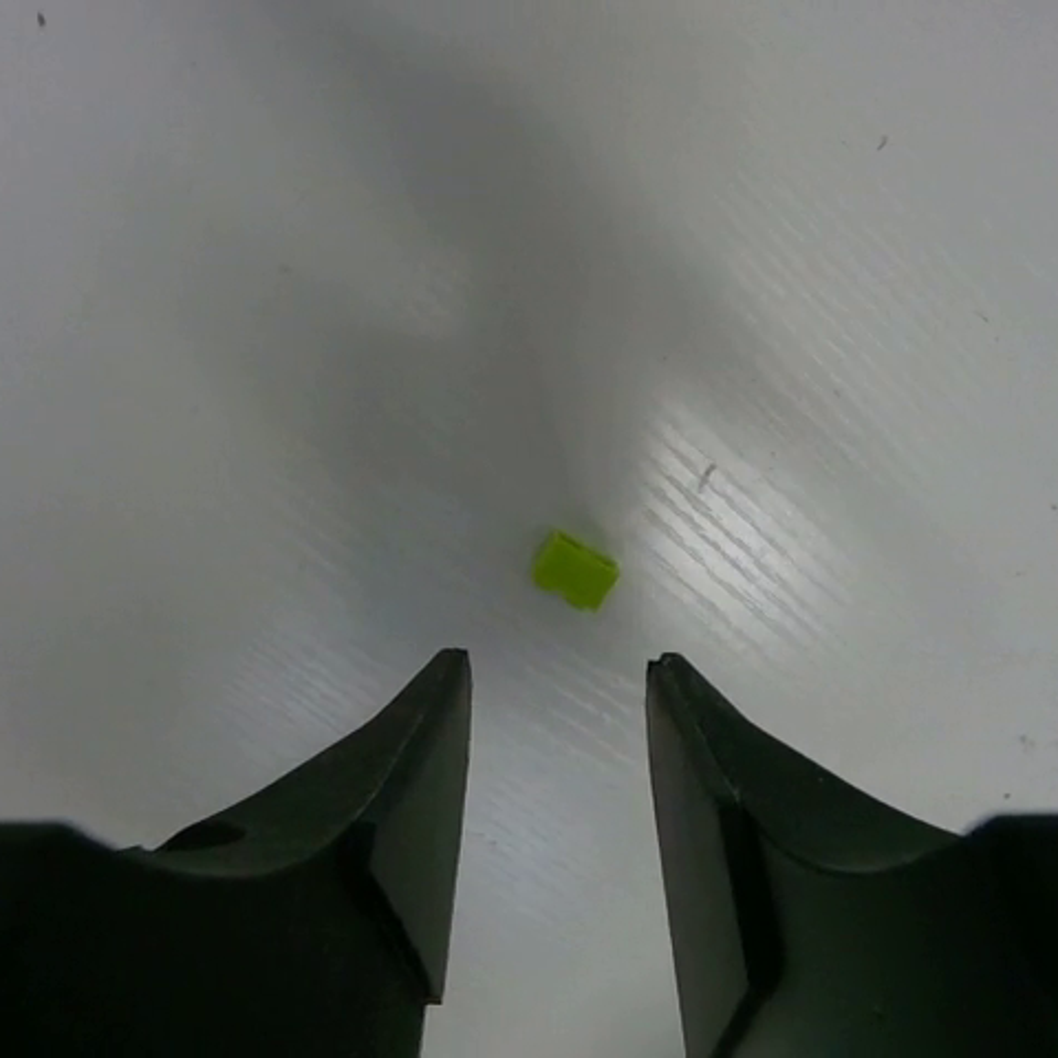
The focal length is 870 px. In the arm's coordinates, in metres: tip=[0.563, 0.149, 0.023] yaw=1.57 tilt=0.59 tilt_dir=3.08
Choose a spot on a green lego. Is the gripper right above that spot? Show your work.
Green lego: at (574, 571)
Going straight down, the gripper lands at: (552, 599)
Gap right in the image ≈ 0.004 m
Gap up in the image ≈ 0.007 m
Image right, in the arm's axes = (cos(yaw), sin(yaw)) = (cos(1.57), sin(1.57)) = (0.001, 1.000)
Image up, in the arm's axes = (-sin(yaw), cos(yaw)) = (-1.000, 0.001)
Move = gap right × image right + gap up × image up = 0.004 × (0.001, 1.000) + 0.007 × (-1.000, 0.001) = (-0.007, 0.004) m
Goal = tip + move = (0.563, 0.149) + (-0.007, 0.004) = (0.556, 0.153) m
Length of the move = √((-0.007)² + 0.004²) = 0.008 m
Lined up (within 0.02 m)? 0.008 < 0.02, so yes
